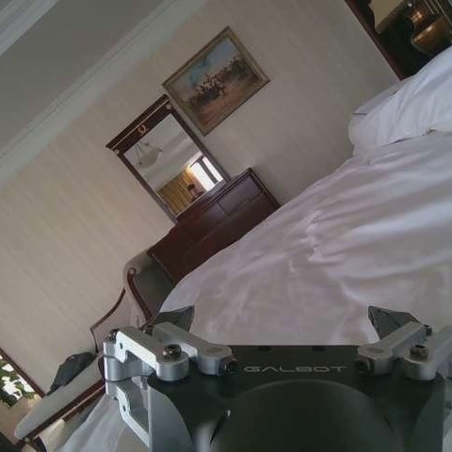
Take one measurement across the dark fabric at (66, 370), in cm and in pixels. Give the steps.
Real size ~ 47.3 cm
Edges: (50, 386), (87, 352)
Apparent size = sqrt((87 - 50)**2 + (386 - 352)**2) = 50 px
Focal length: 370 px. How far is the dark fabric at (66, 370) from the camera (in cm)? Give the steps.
Distance from the camera = focal length * real size / apparent size = 370 * 47.3 / 50 = 350.0 cm
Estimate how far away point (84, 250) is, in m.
3.664
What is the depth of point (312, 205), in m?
1.113
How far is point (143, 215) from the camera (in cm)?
360.0
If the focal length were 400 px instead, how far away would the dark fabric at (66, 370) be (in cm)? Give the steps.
Distance from the camera = focal length * real size / apparent size = 400 * 47.3 / 50 = 378.4 cm
